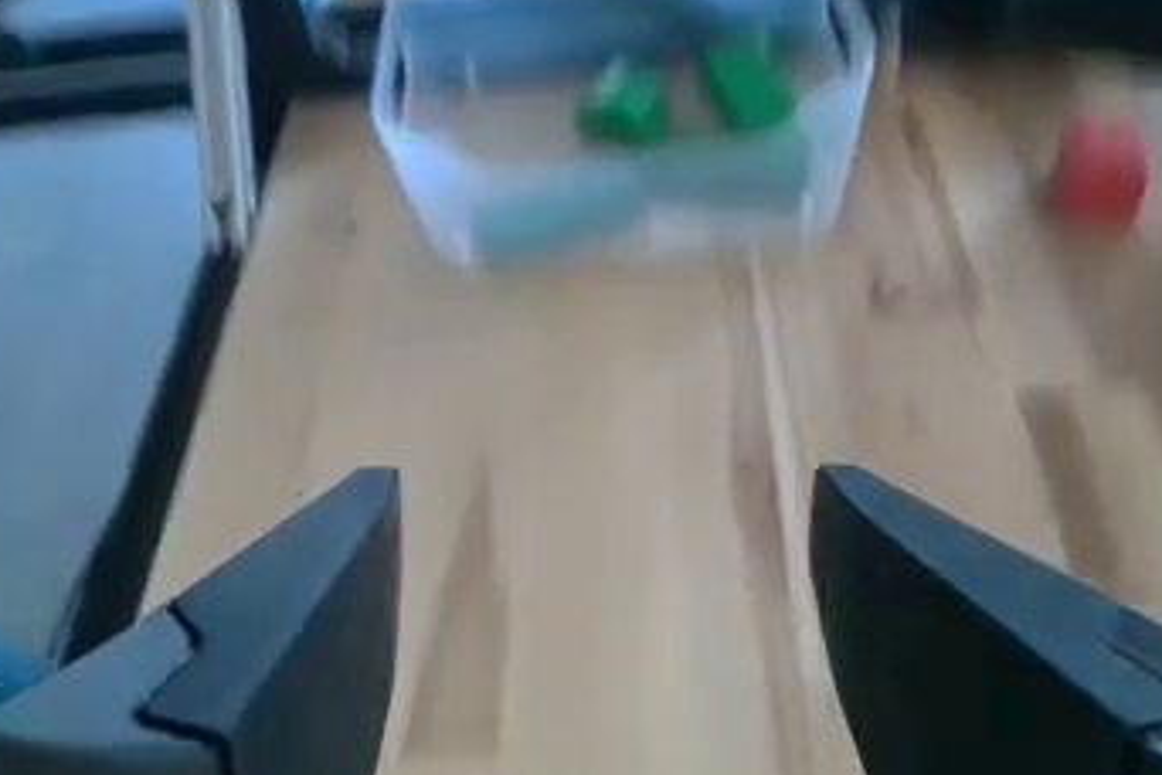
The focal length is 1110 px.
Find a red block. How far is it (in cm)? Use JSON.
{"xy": [1099, 178], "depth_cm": 44.0}
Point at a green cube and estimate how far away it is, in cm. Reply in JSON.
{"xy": [745, 83], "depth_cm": 51.7}
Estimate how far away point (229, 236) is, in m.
0.519
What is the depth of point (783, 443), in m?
0.398
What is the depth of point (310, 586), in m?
0.078
